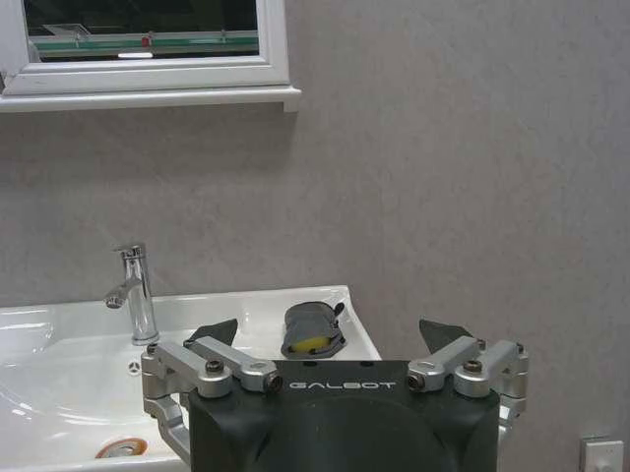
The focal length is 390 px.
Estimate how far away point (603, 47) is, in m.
0.81
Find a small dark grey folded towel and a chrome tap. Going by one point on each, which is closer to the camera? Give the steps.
Small dark grey folded towel: pixel (312, 330), depth: about 63.0 cm
Chrome tap: pixel (137, 293), depth: about 70.4 cm
Depths: 63.0 < 70.4
Closer to the camera: small dark grey folded towel
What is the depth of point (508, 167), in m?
0.83
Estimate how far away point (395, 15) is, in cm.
77.5
